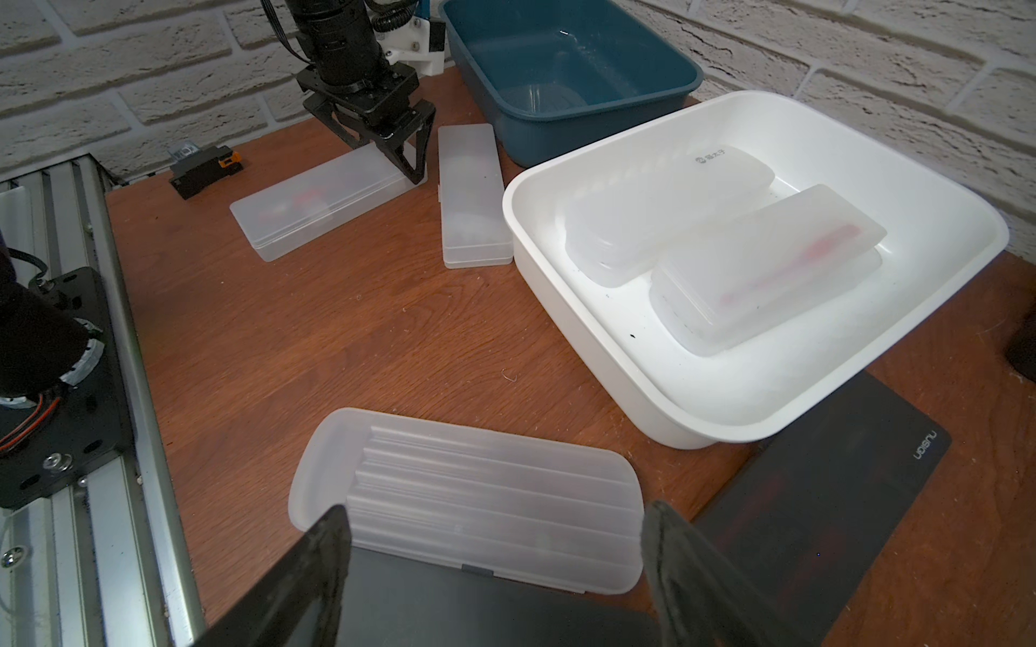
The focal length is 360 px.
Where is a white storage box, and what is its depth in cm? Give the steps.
Location: (731, 396)
Endpoints: (664, 117), (854, 373)
Size in the image = √((854 − 664)² + (373 − 117)²) = 319 px
Real size ≈ 26.7 cm
Distance from the camera = focal length × real size / size in the image = 360 × 26.7 / 319 = 30.1 cm
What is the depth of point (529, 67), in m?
0.588
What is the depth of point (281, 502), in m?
0.240
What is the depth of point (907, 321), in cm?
23.0
